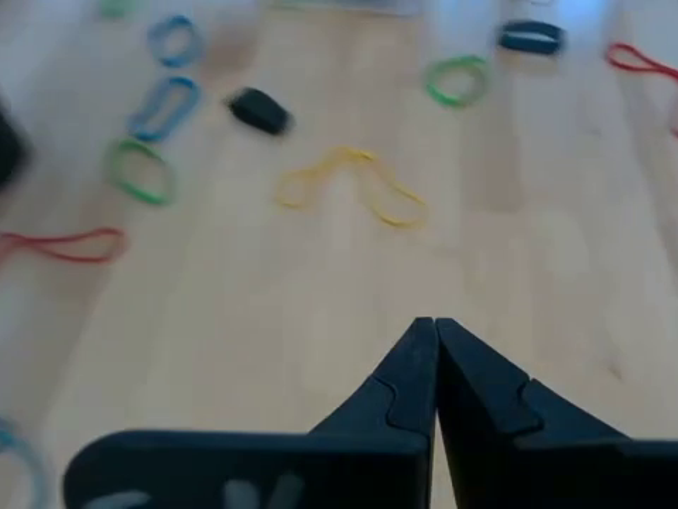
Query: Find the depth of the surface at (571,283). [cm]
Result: around 28.8 centimetres
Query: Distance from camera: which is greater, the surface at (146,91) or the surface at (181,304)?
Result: the surface at (146,91)
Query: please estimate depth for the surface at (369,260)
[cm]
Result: around 30.8 centimetres
